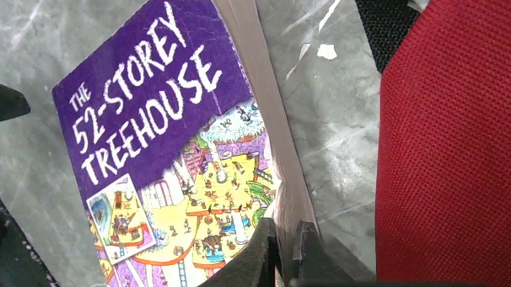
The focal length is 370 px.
<question>If a tool sits on the right side of the purple book @ (165, 135) in the camera's view and pushes it sideways, will the purple book @ (165, 135) move away from the gripper?
[A] no
[B] yes</question>
<answer>B</answer>
<question>If this photo were placed immediately to the left of another photo, would the purple book @ (165, 135) be closer to the join than to this photo's outer edge?
[A] no
[B] yes</question>
<answer>A</answer>
